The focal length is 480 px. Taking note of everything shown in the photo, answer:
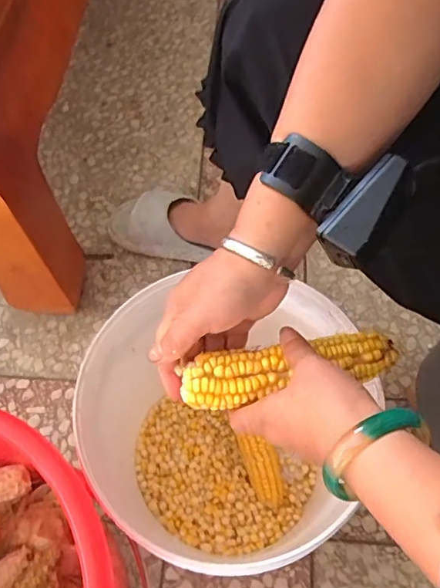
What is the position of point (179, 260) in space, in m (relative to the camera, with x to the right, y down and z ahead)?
(-0.063, -0.052, 0.761)

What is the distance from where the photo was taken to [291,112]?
31.7 centimetres

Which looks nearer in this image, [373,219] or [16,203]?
[373,219]

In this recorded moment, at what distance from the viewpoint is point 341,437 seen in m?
0.254

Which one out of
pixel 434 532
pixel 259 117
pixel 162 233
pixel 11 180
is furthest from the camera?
pixel 162 233

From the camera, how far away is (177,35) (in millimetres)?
1031

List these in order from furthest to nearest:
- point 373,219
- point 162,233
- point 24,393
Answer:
1. point 162,233
2. point 24,393
3. point 373,219

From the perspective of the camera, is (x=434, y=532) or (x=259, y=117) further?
(x=259, y=117)

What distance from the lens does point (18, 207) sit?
0.517m

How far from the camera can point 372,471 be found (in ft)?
0.770

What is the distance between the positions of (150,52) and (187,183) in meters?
0.358

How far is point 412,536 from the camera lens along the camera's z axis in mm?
211

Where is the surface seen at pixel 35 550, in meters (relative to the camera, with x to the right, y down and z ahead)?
(-0.169, 0.235, 0.424)

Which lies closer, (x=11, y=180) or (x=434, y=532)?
(x=434, y=532)

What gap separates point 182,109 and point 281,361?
0.720 meters

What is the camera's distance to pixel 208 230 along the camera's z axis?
702 mm

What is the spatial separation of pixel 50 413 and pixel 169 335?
381mm

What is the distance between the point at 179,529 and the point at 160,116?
2.368 feet

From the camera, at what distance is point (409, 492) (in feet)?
0.720

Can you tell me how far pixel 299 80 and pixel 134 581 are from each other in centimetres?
53.0

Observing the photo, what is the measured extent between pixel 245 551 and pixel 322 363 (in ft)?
1.126

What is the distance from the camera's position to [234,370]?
13.28 inches

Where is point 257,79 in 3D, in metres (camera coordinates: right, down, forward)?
(0.029, -0.166, 0.382)
